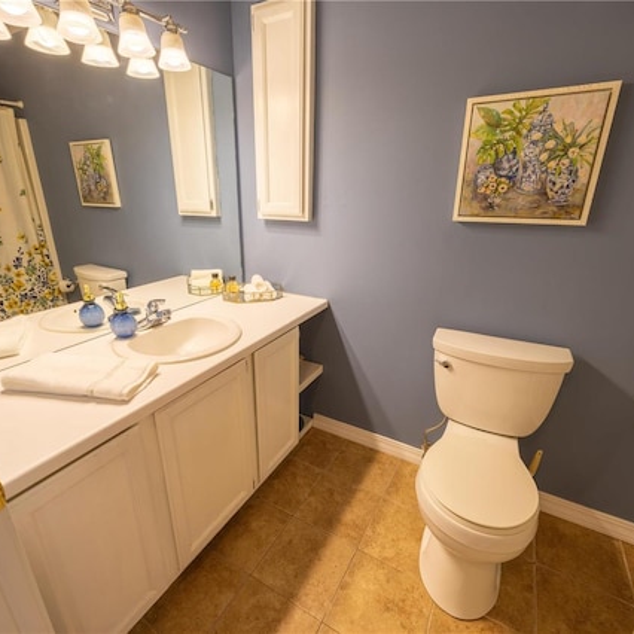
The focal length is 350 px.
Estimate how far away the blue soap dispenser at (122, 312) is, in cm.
127.6
